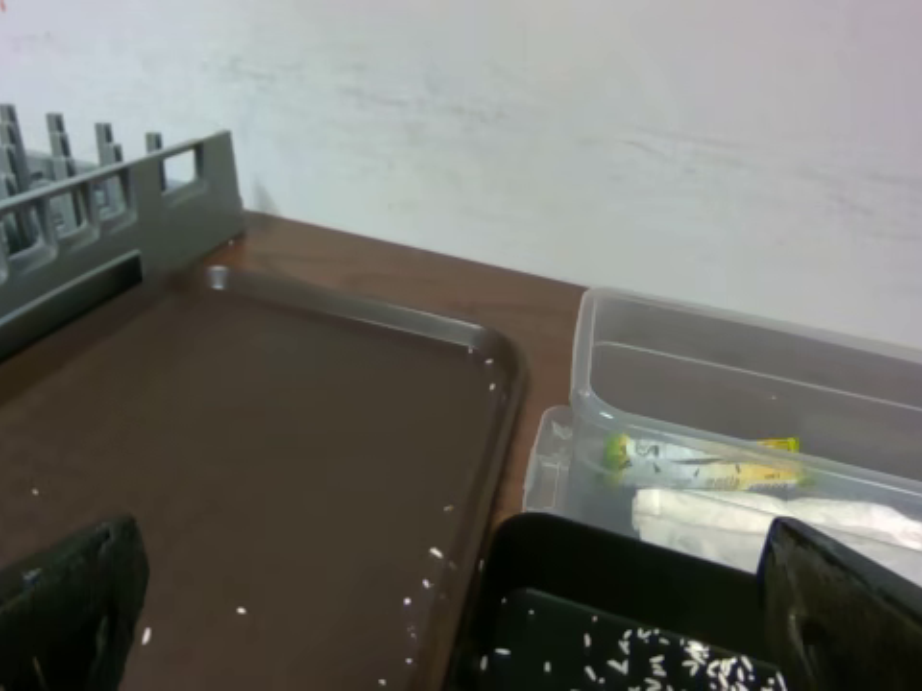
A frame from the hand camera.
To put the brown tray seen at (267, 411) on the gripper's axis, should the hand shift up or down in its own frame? Go down.
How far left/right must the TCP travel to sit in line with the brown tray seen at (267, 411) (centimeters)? About 11.0 cm left, I think.
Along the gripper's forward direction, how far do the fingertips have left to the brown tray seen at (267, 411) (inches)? About 10.2 in, forward only.
